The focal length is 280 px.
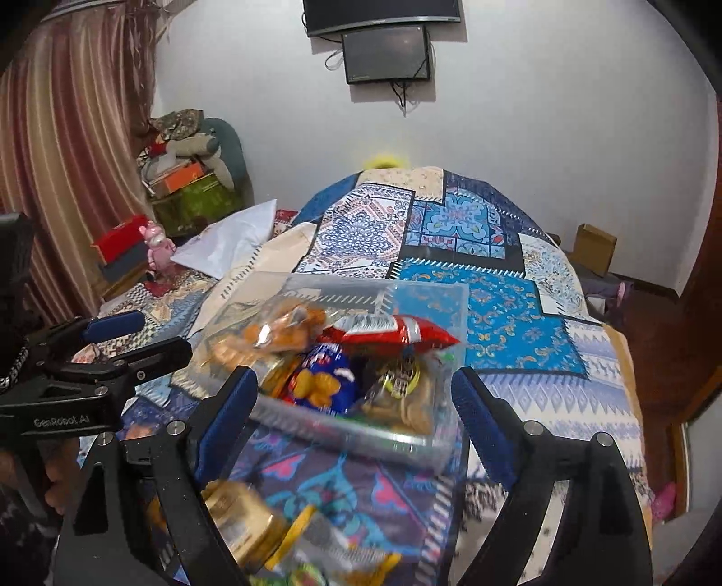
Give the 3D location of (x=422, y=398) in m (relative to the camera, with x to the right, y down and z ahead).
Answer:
(0.053, 0.077, 0.202)

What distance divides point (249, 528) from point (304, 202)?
1.66m

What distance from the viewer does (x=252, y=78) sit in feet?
3.75

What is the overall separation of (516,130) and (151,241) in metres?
1.63

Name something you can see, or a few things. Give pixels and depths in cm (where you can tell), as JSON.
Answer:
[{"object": "clear plastic box", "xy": [356, 435]}, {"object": "small cardboard box", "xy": [595, 248]}, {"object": "blue biscuit packet", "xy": [320, 378], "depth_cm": 22.6}, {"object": "red packet", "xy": [392, 333], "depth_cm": 19.7}, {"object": "orange snack bag", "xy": [284, 328], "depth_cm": 25.5}]

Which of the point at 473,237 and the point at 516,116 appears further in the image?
the point at 516,116

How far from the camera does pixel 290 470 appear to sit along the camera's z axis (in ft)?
0.66

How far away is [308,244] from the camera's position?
52.8cm

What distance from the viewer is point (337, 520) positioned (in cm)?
16.4

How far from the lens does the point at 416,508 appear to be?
6.49 inches

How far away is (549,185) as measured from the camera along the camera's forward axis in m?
1.04

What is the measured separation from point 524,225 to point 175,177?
1586mm

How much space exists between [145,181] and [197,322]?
5.242 ft

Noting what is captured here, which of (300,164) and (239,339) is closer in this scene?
(239,339)

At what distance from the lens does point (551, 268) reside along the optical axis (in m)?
0.42

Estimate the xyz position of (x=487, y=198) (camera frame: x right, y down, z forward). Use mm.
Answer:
(309, -233, 563)

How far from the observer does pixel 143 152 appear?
1.34 meters

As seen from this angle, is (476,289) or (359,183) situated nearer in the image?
(476,289)
